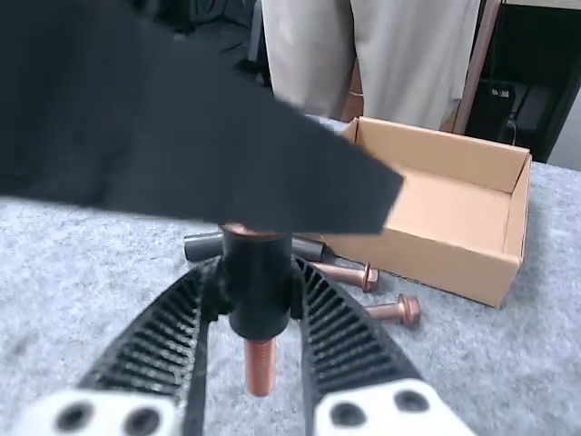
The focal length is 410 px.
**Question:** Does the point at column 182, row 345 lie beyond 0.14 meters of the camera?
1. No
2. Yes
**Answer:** 1

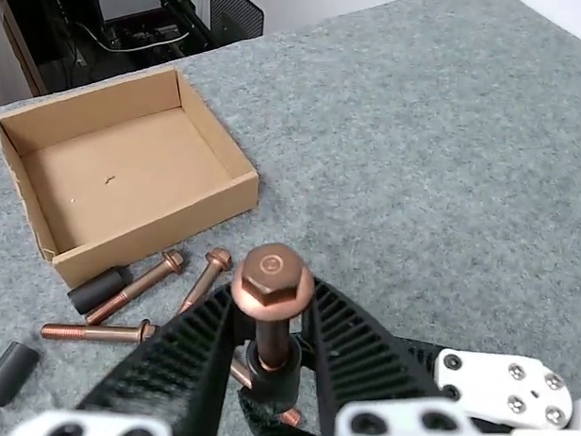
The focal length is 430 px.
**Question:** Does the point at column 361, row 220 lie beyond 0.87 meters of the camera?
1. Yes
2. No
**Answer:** 2

